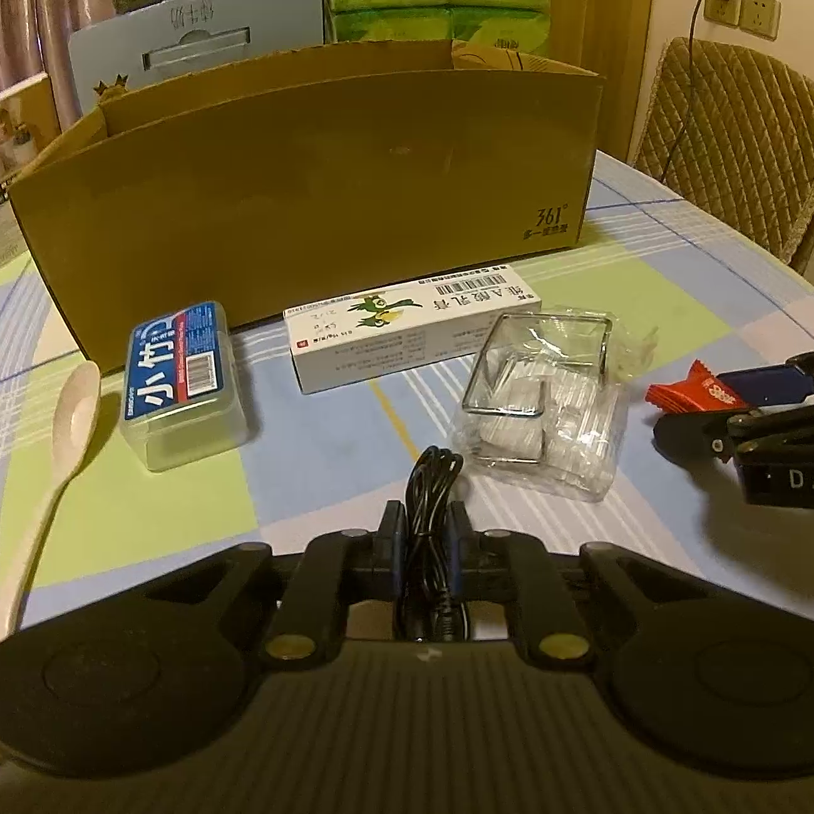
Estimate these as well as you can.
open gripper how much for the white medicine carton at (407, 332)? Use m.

around 0.044 m

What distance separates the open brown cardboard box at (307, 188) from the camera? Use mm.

around 209 mm

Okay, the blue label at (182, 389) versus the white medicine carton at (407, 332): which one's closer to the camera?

the blue label

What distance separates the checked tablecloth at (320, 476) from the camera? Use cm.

around 18.7 cm

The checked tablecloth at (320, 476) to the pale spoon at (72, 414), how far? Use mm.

around 147 mm

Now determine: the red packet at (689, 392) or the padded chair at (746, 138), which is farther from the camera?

the padded chair

